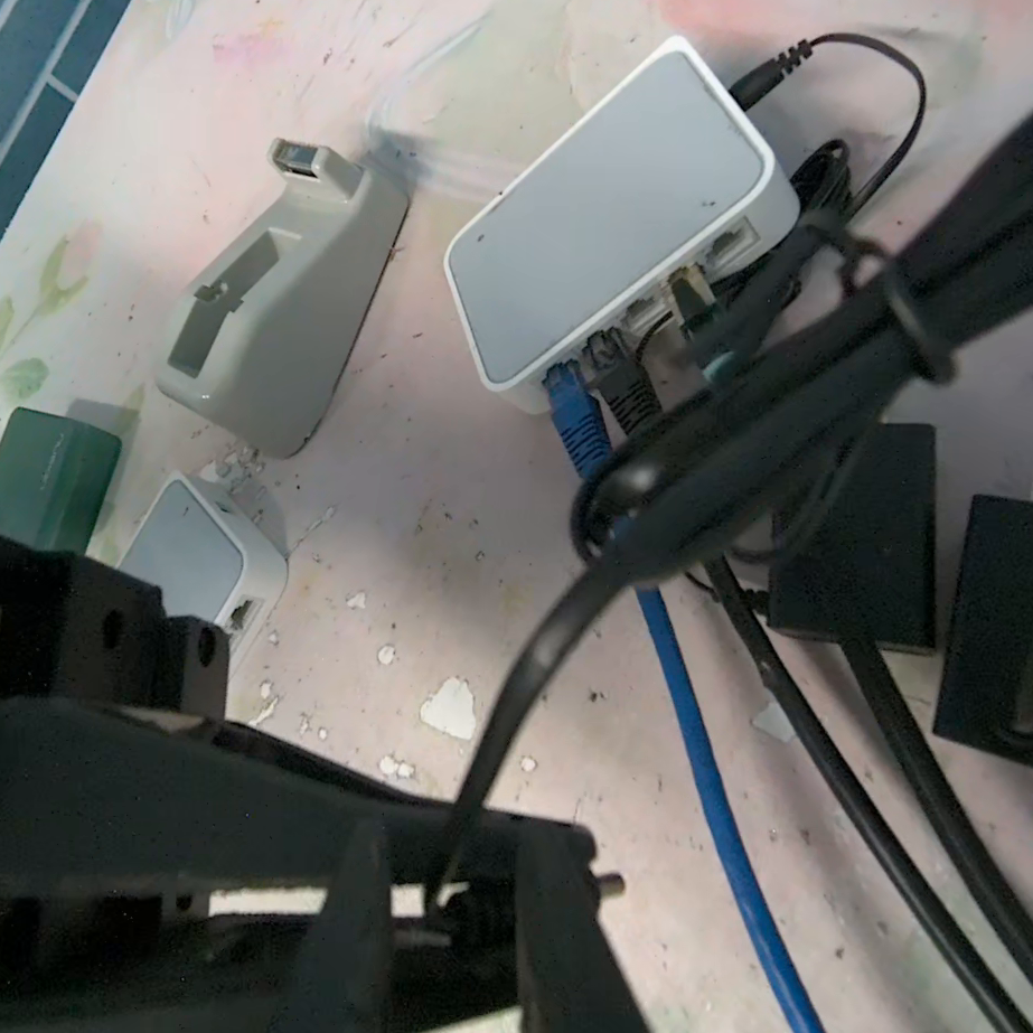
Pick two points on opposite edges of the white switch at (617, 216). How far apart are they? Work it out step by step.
Real size ≈ 10.4 cm
Opposite edges: (464, 328), (750, 120)
Size in pixels = sqrt((750 - 464)^2 + (328 - 120)^2) = 354 px
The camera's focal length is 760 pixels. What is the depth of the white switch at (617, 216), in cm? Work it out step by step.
Depth = focal length * real size / size in pixels = 760 * 10.4 / 354 = 22.3 cm
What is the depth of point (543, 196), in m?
0.254
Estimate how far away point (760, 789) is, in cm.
19.6
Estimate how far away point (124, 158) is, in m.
0.480
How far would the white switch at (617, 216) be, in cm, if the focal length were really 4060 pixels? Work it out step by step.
Depth = focal length * real size / size in pixels = 4060 * 10.4 / 354 = 119.3 cm
